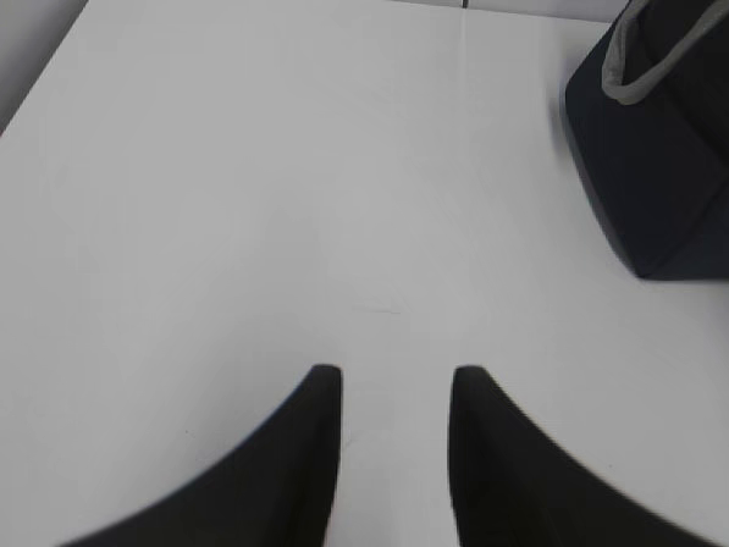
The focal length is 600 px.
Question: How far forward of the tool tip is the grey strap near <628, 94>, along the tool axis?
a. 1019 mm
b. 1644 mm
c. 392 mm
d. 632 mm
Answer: c

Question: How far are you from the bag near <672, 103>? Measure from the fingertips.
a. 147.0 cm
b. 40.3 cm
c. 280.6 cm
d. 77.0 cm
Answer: b

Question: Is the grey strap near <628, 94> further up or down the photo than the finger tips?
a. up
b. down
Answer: a

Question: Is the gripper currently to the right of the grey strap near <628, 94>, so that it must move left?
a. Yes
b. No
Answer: b

